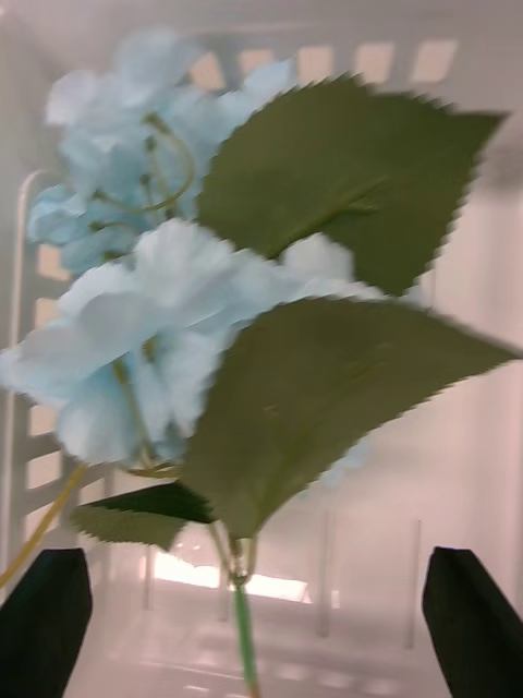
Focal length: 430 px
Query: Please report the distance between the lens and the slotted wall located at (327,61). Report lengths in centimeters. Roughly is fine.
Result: roughly 18 cm
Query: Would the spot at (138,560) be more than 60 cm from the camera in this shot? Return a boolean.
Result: false
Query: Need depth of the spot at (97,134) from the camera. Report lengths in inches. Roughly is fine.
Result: roughly 7 in
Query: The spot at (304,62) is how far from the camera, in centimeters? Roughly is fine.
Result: roughly 18 cm
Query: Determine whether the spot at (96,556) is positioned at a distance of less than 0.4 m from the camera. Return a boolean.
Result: true
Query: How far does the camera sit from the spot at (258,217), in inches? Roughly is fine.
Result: roughly 7 in
